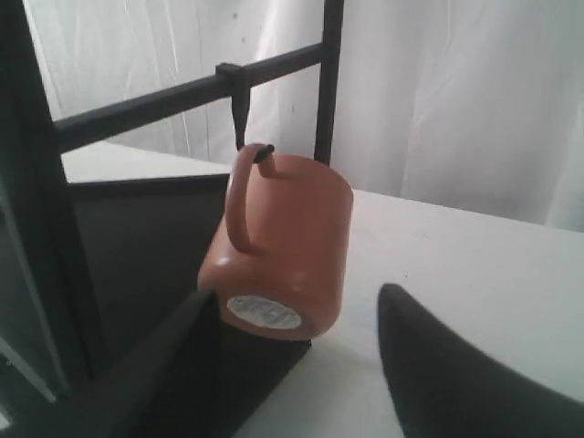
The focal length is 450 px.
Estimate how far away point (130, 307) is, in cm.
28.7
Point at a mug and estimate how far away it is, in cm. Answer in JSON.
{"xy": [272, 266], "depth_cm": 25.2}
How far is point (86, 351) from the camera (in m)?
0.23
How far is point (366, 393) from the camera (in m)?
0.45
